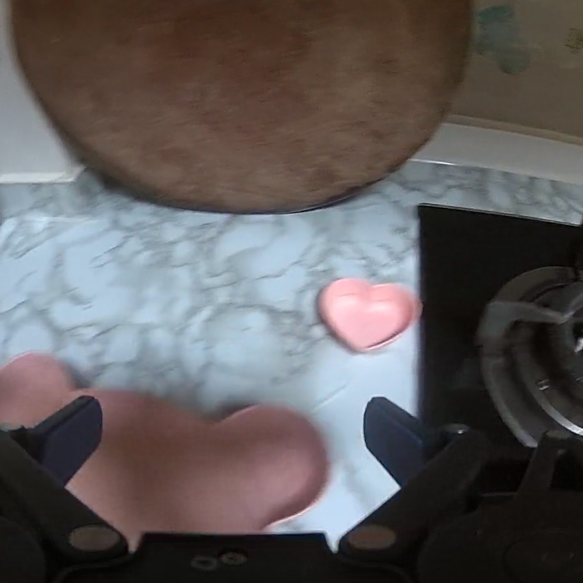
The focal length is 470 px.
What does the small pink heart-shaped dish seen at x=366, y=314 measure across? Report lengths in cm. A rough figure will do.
~7 centimetres

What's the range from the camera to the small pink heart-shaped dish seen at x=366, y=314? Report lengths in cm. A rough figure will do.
~38 centimetres

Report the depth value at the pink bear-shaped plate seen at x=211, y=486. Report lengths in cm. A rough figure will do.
~26 centimetres

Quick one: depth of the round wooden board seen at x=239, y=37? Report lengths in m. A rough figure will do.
~0.32 metres

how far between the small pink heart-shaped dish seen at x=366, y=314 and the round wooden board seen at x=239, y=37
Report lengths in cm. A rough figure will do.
~24 centimetres

